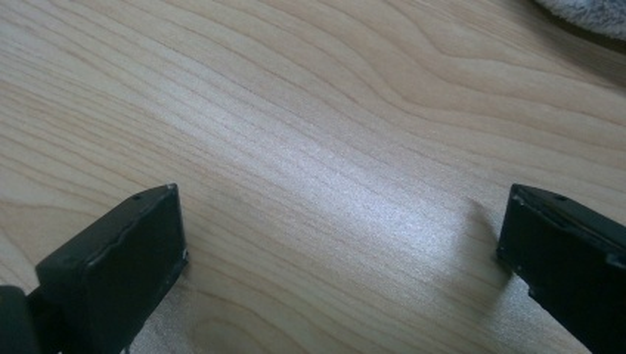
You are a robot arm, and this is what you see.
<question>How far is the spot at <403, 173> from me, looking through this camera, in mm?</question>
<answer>103 mm</answer>
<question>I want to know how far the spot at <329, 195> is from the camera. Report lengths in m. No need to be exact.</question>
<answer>0.10 m</answer>
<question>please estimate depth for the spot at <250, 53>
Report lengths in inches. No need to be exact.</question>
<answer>5 in</answer>
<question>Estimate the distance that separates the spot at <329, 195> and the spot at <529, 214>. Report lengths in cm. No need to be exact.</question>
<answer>5 cm</answer>
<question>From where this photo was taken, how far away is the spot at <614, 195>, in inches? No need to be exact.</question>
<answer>4 in</answer>
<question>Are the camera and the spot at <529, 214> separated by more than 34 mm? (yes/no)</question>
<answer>Yes</answer>
